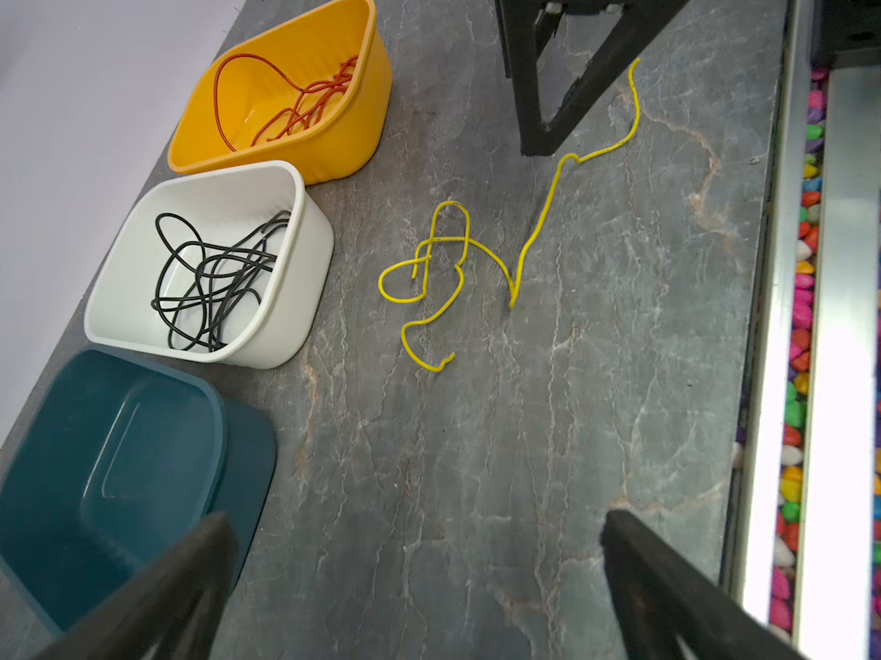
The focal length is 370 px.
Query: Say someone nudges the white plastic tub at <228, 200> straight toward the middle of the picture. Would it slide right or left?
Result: right
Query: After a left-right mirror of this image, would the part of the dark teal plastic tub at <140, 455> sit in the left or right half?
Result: right
